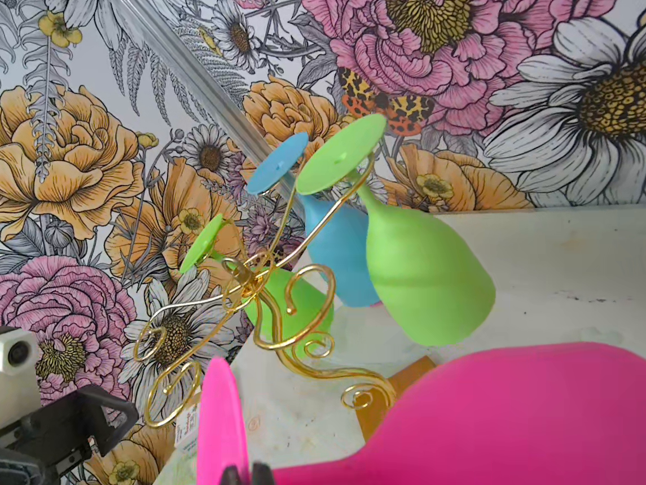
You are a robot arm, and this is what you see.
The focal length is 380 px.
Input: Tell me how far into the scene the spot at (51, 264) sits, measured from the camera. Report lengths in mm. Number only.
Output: 633
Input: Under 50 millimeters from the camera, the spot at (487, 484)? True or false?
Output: false
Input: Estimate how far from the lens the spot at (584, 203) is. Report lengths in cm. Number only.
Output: 58.9
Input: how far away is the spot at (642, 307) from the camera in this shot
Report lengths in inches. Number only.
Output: 17.7
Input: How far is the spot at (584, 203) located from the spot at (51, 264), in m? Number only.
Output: 0.857
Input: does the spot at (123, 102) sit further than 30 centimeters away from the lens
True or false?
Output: true
